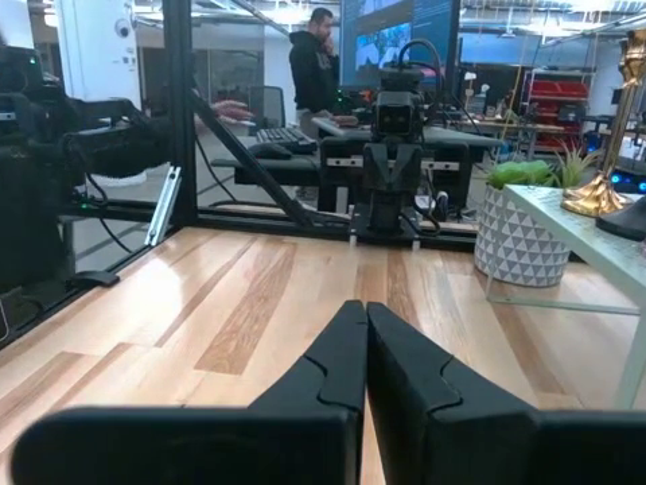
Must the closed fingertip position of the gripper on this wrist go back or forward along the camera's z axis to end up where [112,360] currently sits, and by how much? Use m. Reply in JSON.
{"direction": "forward", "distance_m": 0.292}

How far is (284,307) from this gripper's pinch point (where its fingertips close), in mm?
416

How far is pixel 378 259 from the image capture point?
0.686 meters

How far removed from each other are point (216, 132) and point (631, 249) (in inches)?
23.91

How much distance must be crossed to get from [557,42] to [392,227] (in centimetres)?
431.5

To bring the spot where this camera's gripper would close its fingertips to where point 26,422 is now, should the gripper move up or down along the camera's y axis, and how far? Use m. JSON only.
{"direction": "down", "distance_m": 0.114}

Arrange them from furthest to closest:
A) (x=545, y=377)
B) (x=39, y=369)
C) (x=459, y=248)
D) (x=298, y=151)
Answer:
(x=298, y=151) > (x=459, y=248) > (x=545, y=377) > (x=39, y=369)

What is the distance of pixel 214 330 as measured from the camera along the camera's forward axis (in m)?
0.459

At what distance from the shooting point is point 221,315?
0.492 metres

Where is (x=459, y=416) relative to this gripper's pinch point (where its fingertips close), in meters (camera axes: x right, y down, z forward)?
(0.006, 0.002, -0.056)

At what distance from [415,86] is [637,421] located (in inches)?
23.82

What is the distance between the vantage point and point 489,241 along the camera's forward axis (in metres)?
0.634

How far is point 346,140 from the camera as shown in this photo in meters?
0.600

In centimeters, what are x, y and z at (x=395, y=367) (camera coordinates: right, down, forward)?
(1.2, 2.1, 7.3)

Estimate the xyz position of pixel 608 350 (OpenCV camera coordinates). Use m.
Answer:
(0.307, 0.116, 0.466)

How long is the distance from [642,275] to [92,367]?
426 millimetres

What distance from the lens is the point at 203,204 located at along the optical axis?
2.938 feet

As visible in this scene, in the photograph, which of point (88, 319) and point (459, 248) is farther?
point (459, 248)

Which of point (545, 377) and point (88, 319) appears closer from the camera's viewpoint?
point (545, 377)

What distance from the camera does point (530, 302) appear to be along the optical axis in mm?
564

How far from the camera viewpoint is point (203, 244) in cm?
70.1

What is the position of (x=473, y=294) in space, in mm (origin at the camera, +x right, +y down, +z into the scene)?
(199, 69, 580)

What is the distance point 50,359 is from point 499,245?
55.2cm

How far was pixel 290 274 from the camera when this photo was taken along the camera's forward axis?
0.609m

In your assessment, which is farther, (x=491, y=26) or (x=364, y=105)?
(x=491, y=26)

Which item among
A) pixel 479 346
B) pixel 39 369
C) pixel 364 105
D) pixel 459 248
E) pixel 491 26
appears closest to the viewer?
pixel 39 369

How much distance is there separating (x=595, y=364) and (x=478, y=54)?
14.594 feet
